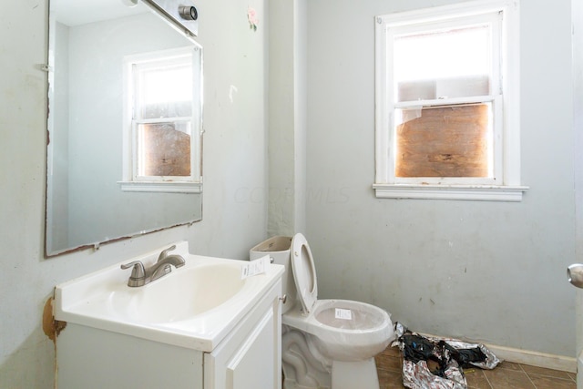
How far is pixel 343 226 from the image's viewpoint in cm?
191

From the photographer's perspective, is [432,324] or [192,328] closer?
[192,328]

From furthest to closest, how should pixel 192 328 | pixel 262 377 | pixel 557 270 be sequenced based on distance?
pixel 557 270
pixel 262 377
pixel 192 328

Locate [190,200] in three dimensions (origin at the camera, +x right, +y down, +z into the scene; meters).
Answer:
(-0.42, 0.03, 1.05)

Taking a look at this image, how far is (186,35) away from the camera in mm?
1014

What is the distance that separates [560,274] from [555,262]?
8 cm

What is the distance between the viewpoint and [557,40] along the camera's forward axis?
1.52 meters

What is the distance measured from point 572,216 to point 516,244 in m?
0.33

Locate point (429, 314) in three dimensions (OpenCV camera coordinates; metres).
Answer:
(0.95, 0.83, 1.75)

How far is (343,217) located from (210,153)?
113cm

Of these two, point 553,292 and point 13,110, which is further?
point 553,292

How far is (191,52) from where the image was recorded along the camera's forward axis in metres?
1.05

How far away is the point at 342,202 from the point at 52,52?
5.48 ft

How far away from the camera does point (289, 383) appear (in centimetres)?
137

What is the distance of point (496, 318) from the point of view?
1.66 metres

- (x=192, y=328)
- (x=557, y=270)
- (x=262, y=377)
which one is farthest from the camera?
(x=557, y=270)

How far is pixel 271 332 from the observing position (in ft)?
2.74

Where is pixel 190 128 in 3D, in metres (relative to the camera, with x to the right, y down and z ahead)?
(-0.42, -0.27, 1.06)

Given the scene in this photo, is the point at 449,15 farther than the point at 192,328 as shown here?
Yes

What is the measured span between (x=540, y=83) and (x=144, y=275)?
230cm

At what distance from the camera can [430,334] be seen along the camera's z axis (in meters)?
1.75

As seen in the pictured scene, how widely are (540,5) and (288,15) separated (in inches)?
60.6

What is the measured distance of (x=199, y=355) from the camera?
50cm
